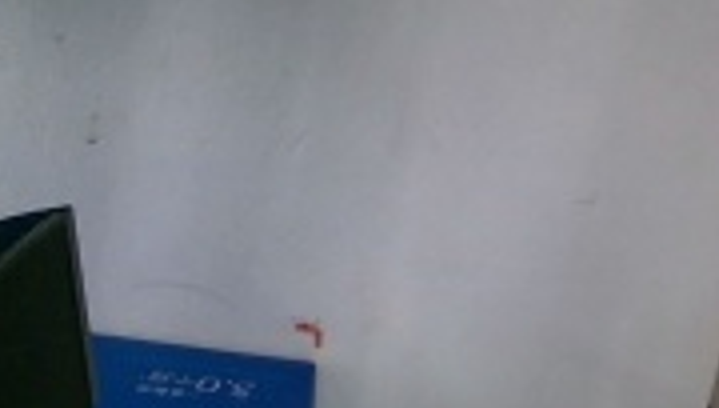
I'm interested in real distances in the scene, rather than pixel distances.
How far do you reckon the spot at pixel (377, 62) is from the spot at pixel (205, 82)? ~5.4 cm
How far is the spot at pixel (377, 62) beyond the spot at pixel (37, 386) as seen from the camera? The gap is 18.5 cm.
Depth of the spot at pixel (205, 82) from the viewer? I'd estimate 27.4 cm.
How much distance separates the camera from the spot at pixel (373, 350)? The spot at pixel (373, 350) sits about 29.5 cm away.
Tell me the distance from the viewpoint to the spot at pixel (269, 150). I'd estimate 27.9 cm.
What distance is the spot at pixel (213, 274) from the camera at? It's 28.8 cm away.
